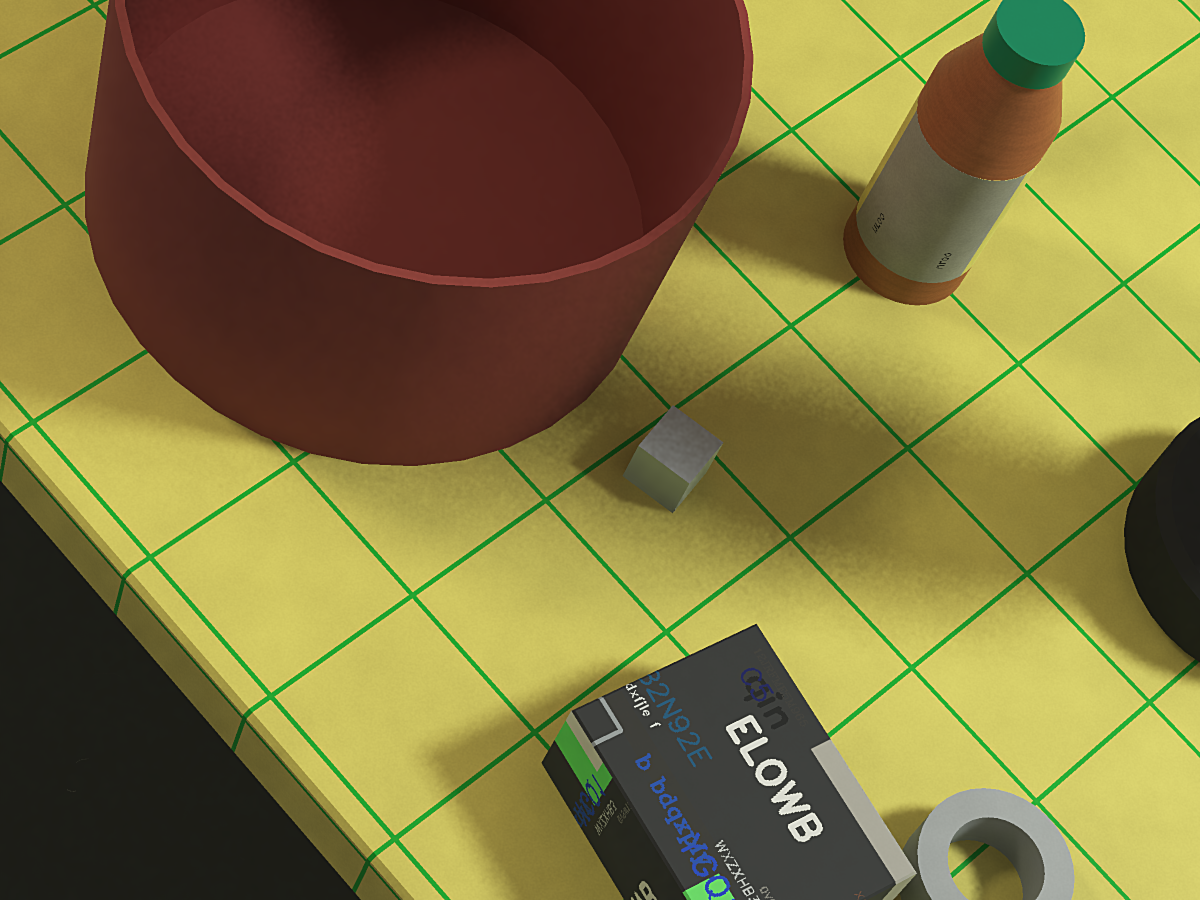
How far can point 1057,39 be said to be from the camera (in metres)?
0.981

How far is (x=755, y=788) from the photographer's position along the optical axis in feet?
3.045

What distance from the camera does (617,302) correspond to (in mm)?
953

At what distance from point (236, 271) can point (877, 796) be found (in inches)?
10.37

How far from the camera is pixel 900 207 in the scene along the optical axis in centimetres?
104.4

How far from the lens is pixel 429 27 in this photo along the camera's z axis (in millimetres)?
1084

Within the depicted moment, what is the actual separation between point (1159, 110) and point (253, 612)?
0.412 meters

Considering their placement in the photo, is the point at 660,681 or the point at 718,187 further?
the point at 718,187

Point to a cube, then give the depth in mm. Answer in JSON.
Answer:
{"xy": [672, 459], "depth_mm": 1002}

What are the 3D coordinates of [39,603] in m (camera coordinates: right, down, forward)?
(-0.333, 0.091, 1.836)

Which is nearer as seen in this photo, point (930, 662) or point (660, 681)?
point (660, 681)

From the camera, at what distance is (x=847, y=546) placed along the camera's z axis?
1.027 metres

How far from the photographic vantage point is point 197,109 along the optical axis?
104.3cm

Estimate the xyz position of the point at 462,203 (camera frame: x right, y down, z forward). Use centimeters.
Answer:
(-4.7, -8.4, 105.1)

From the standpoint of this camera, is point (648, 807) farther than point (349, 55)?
No

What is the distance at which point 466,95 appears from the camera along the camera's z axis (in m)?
1.074

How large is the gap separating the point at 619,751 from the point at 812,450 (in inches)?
6.43

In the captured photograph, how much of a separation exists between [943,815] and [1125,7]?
365 mm
